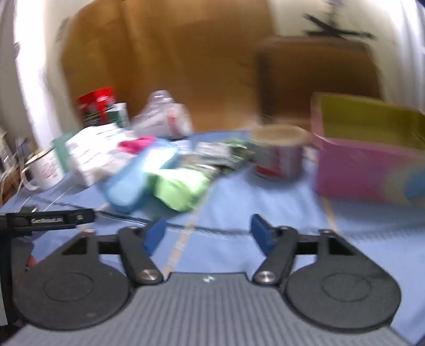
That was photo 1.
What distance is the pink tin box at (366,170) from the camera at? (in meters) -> Roughly 0.156m from the viewpoint.
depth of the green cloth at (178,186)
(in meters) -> About 0.220m from the camera.
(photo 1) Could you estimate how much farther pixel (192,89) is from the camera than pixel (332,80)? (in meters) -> Approximately 0.136m.
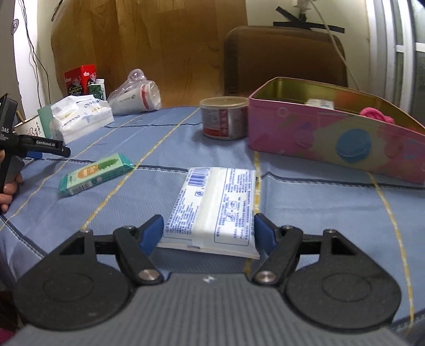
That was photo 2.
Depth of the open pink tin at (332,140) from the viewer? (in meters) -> Somewhere near 0.201m.
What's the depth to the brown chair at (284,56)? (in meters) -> 0.434m, roughly.
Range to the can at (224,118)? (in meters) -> I'd say 0.276m.
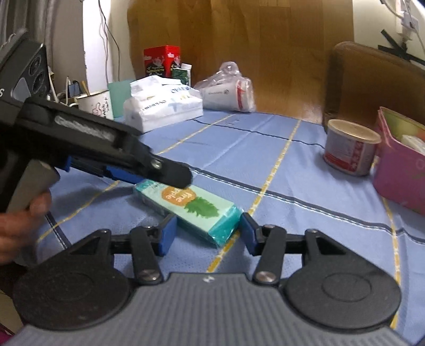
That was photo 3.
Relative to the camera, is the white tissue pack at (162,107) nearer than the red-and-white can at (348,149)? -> No
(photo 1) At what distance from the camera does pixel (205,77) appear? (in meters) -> Looks like 0.491m.
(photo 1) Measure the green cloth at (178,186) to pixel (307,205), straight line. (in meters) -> Close to 0.143m.
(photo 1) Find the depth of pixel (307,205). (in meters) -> 0.187m.
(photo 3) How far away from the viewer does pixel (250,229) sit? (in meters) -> Roughly 0.106m from the viewpoint.
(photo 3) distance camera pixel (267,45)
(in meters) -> It's 0.439m away.
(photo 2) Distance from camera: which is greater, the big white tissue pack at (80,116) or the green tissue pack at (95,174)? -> I'd go with the big white tissue pack.
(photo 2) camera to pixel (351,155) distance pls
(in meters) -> Somewhere near 0.195m.
